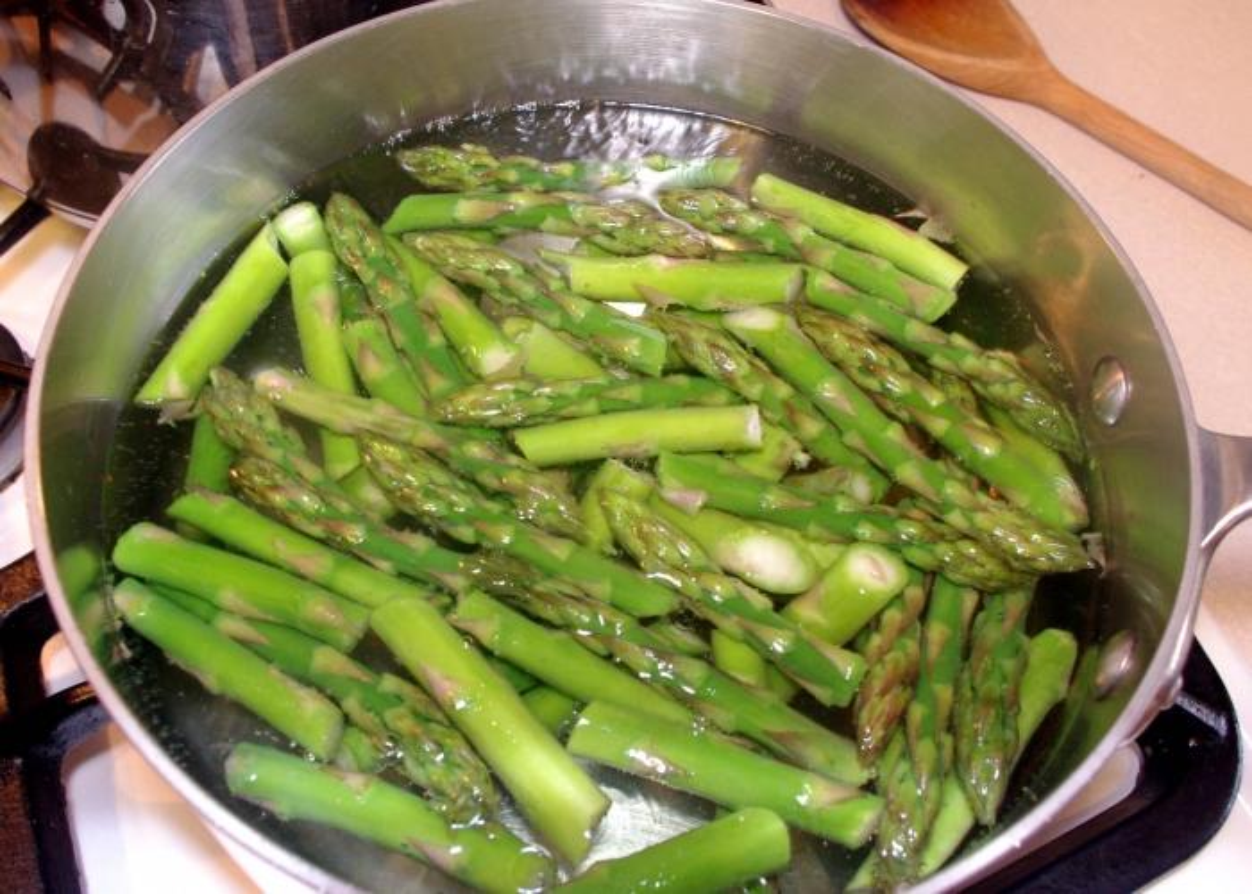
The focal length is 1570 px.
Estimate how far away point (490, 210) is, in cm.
37.7
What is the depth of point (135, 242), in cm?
34.7
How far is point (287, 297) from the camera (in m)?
0.366
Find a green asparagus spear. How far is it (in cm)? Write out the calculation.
Location: (832, 519)
Endpoints: (657, 469), (1022, 576)
Apparent span = √((1022 - 657)² + (576 - 469)²) = 380 px
Actual span ≈ 8.0 cm
Depth = focal length · actual span / apparent span = 1570 · 8.0 / 380 = 33.1 cm
